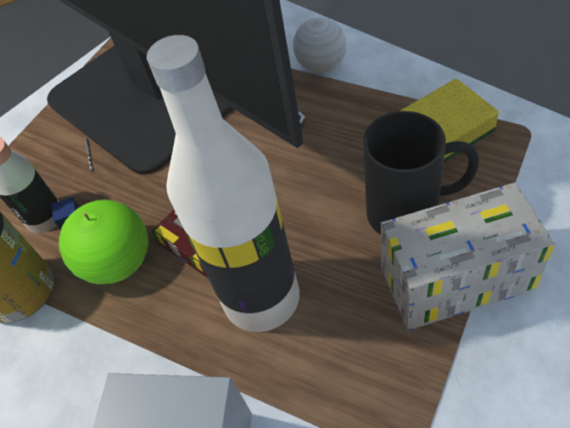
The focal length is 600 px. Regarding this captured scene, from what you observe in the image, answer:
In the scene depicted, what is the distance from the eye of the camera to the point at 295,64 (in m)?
0.79

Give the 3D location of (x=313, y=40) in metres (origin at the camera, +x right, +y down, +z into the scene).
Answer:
(0.034, -0.206, 0.714)

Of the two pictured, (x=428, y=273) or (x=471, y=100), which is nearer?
(x=428, y=273)

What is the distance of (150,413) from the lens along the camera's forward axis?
448 mm

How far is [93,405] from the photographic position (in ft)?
1.82

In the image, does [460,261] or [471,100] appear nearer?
[460,261]

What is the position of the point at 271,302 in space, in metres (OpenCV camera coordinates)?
(-0.011, 0.078, 0.532)

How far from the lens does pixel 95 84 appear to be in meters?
0.80

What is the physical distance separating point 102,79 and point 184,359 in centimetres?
41.5

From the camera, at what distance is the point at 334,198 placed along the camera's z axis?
649mm

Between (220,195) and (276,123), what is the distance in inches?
6.22

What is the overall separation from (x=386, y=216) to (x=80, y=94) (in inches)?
17.48

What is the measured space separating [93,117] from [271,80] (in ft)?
1.12

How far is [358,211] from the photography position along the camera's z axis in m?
0.64

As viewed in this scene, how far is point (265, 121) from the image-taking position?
56.2 cm

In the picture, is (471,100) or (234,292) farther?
(471,100)

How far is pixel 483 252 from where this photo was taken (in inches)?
19.43

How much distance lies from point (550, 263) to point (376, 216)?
0.17 m

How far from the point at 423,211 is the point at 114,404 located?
0.971ft

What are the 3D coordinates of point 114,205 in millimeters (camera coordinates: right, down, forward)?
(-165, -8, 593)

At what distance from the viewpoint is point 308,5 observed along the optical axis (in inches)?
73.29
